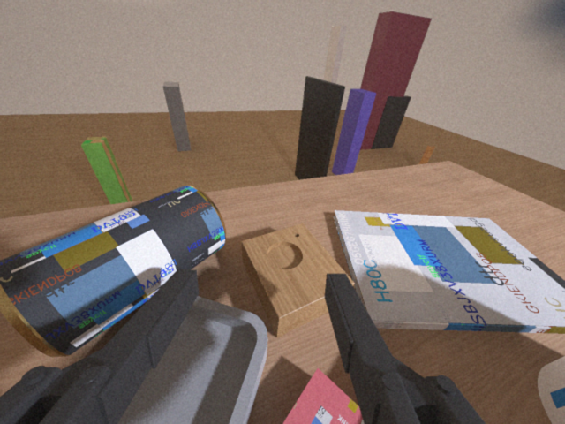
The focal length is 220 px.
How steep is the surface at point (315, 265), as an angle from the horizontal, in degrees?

0

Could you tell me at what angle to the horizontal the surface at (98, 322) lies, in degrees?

84

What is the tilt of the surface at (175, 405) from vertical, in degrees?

90

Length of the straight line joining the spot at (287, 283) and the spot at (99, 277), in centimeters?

11.3

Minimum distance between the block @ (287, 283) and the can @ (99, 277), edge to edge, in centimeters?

1.4

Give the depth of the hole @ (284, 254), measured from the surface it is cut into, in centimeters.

0.5

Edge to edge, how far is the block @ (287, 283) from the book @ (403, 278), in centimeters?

1.1

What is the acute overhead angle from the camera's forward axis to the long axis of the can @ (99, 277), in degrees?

34

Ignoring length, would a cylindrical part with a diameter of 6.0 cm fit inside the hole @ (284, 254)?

no

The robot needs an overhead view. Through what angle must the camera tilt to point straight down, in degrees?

53

